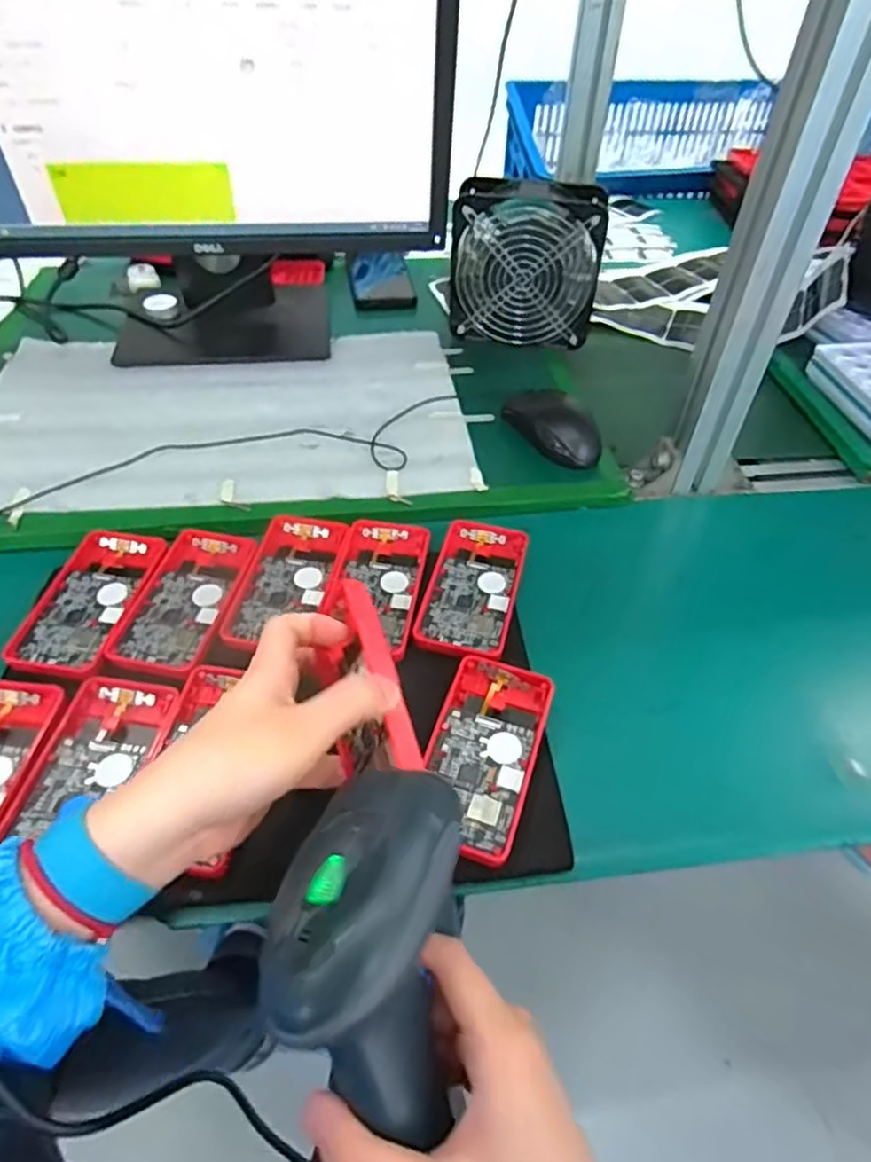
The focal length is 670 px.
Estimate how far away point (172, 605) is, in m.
0.462
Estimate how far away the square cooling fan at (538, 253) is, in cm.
67.8
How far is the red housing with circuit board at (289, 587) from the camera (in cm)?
48.1
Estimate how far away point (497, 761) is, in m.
0.388
